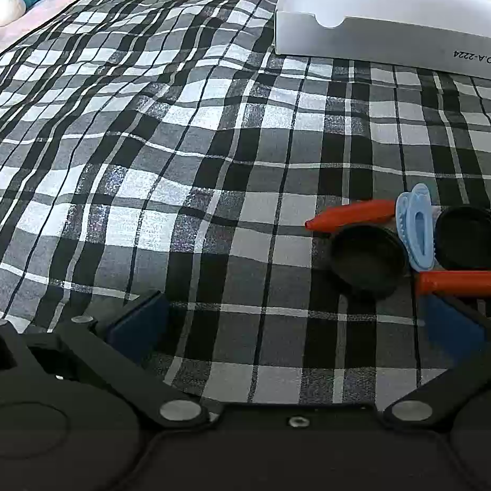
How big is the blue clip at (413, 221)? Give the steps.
Actual size: about 3.5 cm
Edge pixels: (411, 190), (418, 271)
Size in pixels = sqrt((418 - 411)^2 + (271 - 190)^2) = 81 px
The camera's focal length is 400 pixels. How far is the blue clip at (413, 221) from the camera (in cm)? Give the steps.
Depth = focal length * actual size / size in pixels = 400 * 3.5 / 81 = 17.3 cm
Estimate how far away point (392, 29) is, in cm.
24.5
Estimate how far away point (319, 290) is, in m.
0.151
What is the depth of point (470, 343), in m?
0.099
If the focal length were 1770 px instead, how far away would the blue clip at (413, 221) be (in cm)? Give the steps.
Depth = focal length * actual size / size in pixels = 1770 * 3.5 / 81 = 76.5 cm
